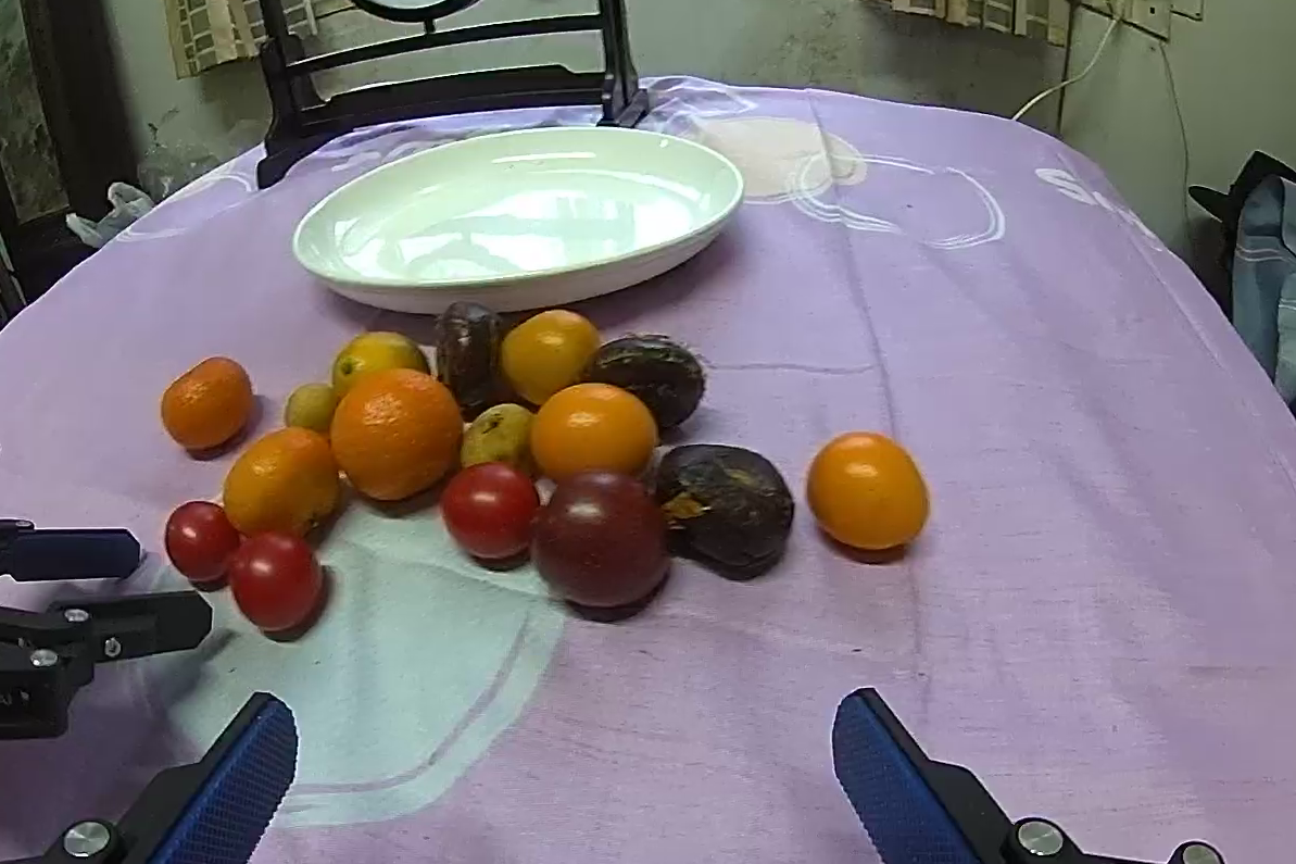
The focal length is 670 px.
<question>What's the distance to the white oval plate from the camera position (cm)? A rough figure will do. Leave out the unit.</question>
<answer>38</answer>
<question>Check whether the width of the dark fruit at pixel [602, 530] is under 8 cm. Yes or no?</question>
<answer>Yes</answer>
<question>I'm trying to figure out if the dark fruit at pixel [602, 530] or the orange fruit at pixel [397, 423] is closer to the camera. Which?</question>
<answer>dark fruit</answer>
